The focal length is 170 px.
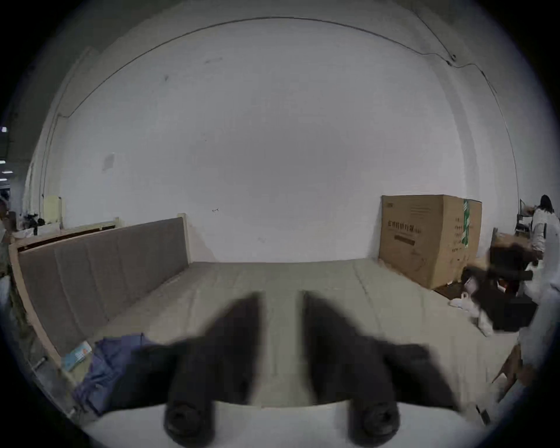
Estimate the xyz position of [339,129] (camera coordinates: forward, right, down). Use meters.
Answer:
(1.038, 0.434, -0.696)

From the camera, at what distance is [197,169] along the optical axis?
3.576 feet

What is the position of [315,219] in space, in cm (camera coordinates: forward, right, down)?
(114.0, 24.3, -3.5)

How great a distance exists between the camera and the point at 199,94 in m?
0.99

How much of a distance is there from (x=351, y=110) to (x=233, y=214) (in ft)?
3.90

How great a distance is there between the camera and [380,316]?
0.49 m

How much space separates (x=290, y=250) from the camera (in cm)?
117.0

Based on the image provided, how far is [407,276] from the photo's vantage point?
770 millimetres

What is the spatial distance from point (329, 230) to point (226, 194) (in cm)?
77.0

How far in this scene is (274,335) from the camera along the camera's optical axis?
1.504ft

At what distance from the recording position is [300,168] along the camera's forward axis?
3.583ft

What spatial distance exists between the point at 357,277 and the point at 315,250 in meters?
0.38

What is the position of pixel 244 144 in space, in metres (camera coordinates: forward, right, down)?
(1.068, -0.252, -0.568)

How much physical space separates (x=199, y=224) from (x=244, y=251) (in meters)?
0.40

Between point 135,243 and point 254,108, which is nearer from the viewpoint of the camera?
point 135,243

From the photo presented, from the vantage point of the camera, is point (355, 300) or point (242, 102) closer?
point (355, 300)

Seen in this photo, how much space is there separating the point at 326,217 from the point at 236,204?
0.63m

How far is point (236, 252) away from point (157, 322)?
2.495ft

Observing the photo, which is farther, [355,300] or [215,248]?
[215,248]

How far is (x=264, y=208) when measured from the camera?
3.712 ft

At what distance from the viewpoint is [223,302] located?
643mm
